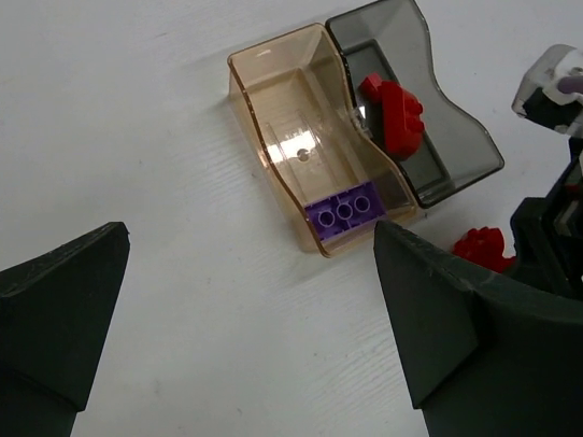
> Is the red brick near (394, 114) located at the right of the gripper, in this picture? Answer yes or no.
yes
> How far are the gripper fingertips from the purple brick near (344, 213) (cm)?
20 cm
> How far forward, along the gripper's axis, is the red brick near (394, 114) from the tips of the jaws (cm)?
18 cm
